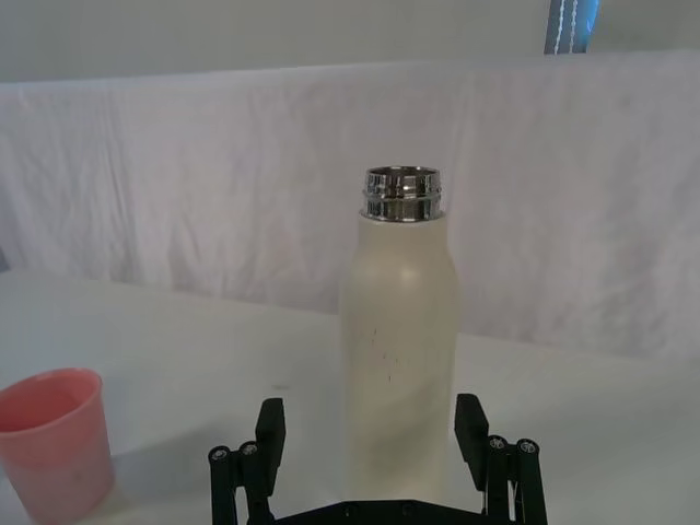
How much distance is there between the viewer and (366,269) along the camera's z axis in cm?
21.4

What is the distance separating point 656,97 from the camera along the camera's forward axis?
430 millimetres

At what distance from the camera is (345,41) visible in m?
0.75

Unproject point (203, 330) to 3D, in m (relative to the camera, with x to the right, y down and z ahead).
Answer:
(-0.186, 0.077, 0.535)

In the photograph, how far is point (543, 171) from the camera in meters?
0.48

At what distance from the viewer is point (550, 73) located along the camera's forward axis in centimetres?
45.2

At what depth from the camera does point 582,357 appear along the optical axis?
18.07 inches

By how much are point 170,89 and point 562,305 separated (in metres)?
0.61

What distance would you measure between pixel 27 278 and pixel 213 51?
1.771 ft

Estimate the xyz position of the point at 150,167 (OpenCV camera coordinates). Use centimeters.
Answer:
(-31.9, -15.9, 67.2)

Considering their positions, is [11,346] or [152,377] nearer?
[152,377]

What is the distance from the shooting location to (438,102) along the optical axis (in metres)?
0.50

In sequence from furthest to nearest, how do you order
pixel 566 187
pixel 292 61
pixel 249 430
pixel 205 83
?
pixel 292 61, pixel 205 83, pixel 566 187, pixel 249 430

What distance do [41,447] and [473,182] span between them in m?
0.47

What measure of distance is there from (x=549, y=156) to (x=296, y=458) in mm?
405

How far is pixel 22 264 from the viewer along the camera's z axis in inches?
33.54

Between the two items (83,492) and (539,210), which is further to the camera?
(539,210)

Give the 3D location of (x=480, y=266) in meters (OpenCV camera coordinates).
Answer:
(0.159, -0.004, 0.541)

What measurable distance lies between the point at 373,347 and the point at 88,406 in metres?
0.20

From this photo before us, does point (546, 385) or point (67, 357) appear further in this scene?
point (67, 357)

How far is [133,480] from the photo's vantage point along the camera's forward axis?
31.6cm

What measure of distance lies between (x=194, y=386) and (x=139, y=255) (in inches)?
15.80

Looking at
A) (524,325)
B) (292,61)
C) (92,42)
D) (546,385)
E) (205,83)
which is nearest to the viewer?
(546,385)
